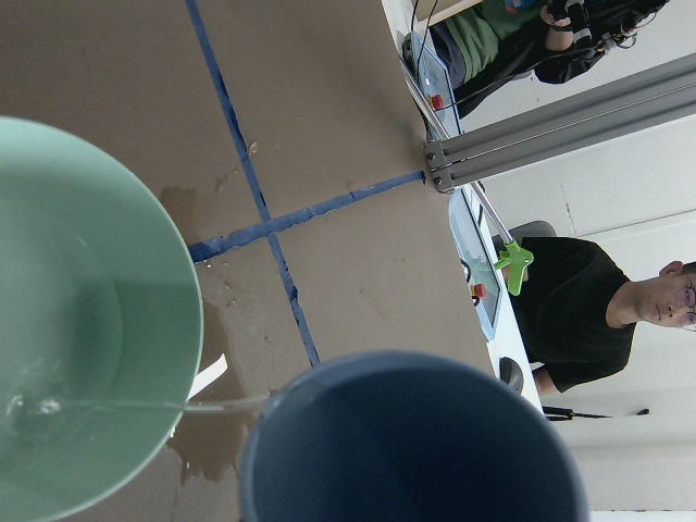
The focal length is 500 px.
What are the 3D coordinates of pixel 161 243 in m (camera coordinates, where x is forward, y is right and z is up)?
(0.200, -0.074, 0.006)

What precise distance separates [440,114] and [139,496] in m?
0.96

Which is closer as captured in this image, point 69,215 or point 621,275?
point 69,215

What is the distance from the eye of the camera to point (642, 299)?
4.706 feet

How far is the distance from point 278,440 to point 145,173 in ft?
0.50

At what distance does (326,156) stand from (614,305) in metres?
1.36

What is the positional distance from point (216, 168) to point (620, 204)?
7.862 ft

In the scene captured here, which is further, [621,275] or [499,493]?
[621,275]

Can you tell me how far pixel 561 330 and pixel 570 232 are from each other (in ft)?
3.38

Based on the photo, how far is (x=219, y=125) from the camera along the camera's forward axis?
1.011ft

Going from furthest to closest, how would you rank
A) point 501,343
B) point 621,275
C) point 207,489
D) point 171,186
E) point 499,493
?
point 621,275
point 501,343
point 171,186
point 207,489
point 499,493

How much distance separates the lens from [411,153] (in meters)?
0.61

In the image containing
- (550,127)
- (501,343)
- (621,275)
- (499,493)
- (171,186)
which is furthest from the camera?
(621,275)

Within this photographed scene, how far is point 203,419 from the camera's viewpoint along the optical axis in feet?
0.81

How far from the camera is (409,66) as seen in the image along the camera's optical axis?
3.304 ft

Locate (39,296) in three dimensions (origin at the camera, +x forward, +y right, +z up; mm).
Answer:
(184, -113, -14)

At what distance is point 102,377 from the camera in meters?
0.19

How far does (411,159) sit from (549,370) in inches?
49.04

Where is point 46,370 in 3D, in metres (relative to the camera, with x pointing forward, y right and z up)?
(0.180, -0.109, -0.040)

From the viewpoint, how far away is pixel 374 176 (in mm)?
502

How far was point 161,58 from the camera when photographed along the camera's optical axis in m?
0.28

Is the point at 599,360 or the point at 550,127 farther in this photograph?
the point at 599,360

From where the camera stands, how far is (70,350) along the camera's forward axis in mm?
189
